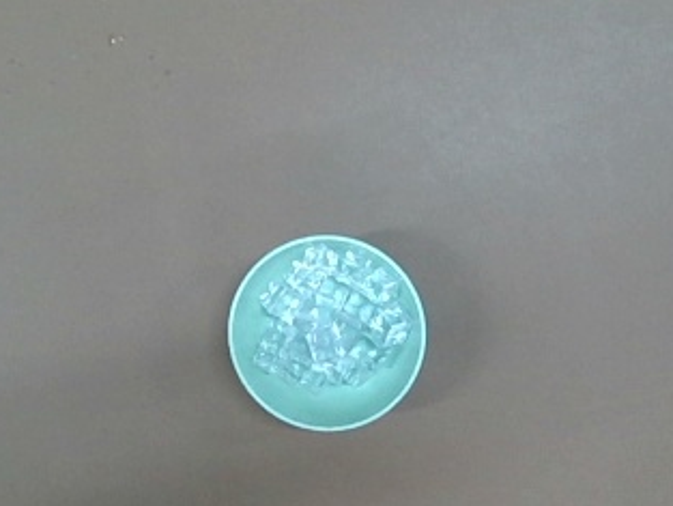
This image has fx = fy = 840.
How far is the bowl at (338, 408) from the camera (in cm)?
58.7
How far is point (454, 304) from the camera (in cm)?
61.5
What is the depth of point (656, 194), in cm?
60.3
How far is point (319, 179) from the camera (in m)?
0.601
